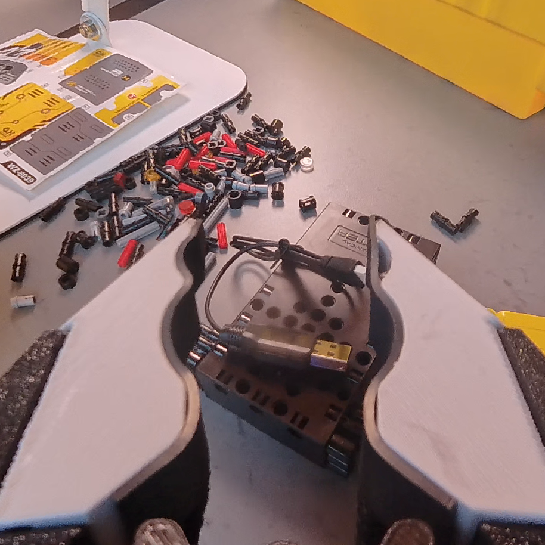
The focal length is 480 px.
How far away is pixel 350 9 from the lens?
37.3cm

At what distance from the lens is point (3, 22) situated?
44.1 centimetres

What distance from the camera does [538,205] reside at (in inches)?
9.98

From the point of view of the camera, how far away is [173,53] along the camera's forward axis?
377 millimetres

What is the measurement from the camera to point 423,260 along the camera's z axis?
113 millimetres

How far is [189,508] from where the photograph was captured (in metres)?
0.08

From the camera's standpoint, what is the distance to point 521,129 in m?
0.29

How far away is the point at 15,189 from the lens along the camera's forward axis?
287 millimetres

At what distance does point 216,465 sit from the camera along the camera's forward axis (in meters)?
0.18
